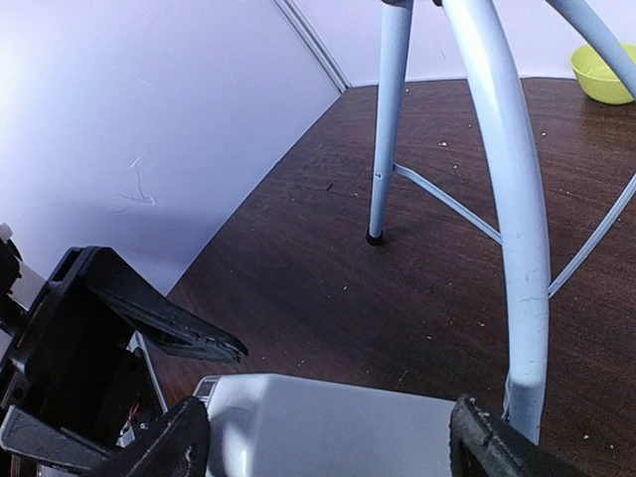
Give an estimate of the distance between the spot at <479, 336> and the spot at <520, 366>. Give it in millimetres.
183 millimetres
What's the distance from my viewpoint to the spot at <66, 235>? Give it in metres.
0.517 metres
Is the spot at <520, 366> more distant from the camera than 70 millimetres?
Yes
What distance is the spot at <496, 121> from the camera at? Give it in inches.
3.0 inches
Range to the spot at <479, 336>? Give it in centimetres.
25.4 centimetres
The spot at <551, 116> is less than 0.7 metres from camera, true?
Yes
